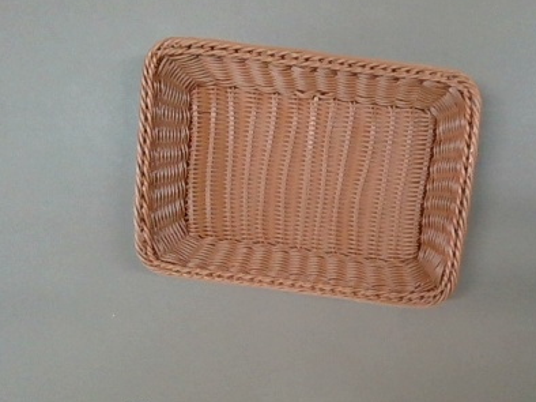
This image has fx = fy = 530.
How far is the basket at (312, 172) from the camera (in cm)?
54.6
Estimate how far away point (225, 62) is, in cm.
54.2
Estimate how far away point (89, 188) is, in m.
0.61
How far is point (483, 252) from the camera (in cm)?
61.3
